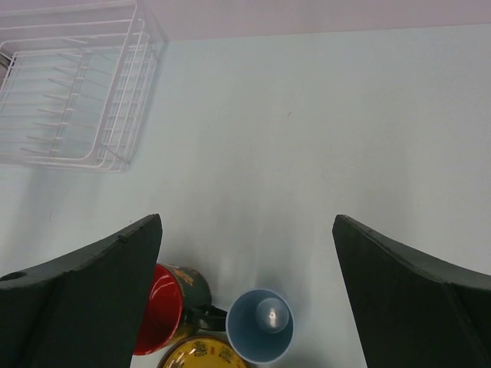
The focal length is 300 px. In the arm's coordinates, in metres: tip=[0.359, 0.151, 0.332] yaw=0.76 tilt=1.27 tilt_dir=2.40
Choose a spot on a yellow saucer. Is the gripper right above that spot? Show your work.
Yellow saucer: at (203, 355)
Where the gripper would land: (303, 270)
Offset right in the picture ≈ -0.148 m
Offset up in the picture ≈ -0.115 m
Picture right, in the arm's axes = (cos(yaw), sin(yaw)) = (cos(0.76), sin(0.76)) = (0.725, 0.689)
Picture up, in the arm's axes = (-sin(yaw), cos(yaw)) = (-0.689, 0.725)
Move = offset right × picture right + offset up × picture up = -0.148 × (0.725, 0.689) + (-0.115) × (-0.689, 0.725) = (-0.028, -0.185) m
New position = tip + move = (0.359, 0.151) + (-0.028, -0.185) = (0.331, -0.034) m
Length of the move = √((-0.028)² + (-0.185)²) = 0.187 m
Lined up (within 0.02 m)? 0.187 ≥ 0.02, so no
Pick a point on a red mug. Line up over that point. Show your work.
Red mug: at (165, 310)
Where the gripper would land: (303, 270)
Offset right in the picture ≈ -0.192 m
Offset up in the picture ≈ -0.054 m
Picture right, in the arm's axes = (cos(yaw), sin(yaw)) = (cos(0.76), sin(0.76)) = (0.725, 0.689)
Picture up, in the arm's axes = (-sin(yaw), cos(yaw)) = (-0.689, 0.725)
Move = offset right × picture right + offset up × picture up = -0.192 × (0.725, 0.689) + (-0.054) × (-0.689, 0.725) = (-0.102, -0.171) m
New position = tip + move = (0.359, 0.151) + (-0.102, -0.171) = (0.257, -0.020) m
Length of the move = √((-0.102)² + (-0.171)²) = 0.199 m
Lined up already (within 0.02 m)? 0.199 ≥ 0.02, so no
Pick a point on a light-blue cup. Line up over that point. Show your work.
Light-blue cup: at (261, 326)
Where the gripper would land: (303, 270)
Offset right in the picture ≈ -0.062 m
Offset up in the picture ≈ -0.074 m
Picture right, in the arm's axes = (cos(yaw), sin(yaw)) = (cos(0.76), sin(0.76)) = (0.725, 0.689)
Picture up, in the arm's axes = (-sin(yaw), cos(yaw)) = (-0.689, 0.725)
Move = offset right × picture right + offset up × picture up = -0.062 × (0.725, 0.689) + (-0.074) × (-0.689, 0.725) = (0.006, -0.096) m
New position = tip + move = (0.359, 0.151) + (0.006, -0.096) = (0.365, 0.055) m
Length of the move = √(0.006² + (-0.096)²) = 0.096 m
Lined up already (within 0.02 m)? 0.096 ≥ 0.02, so no
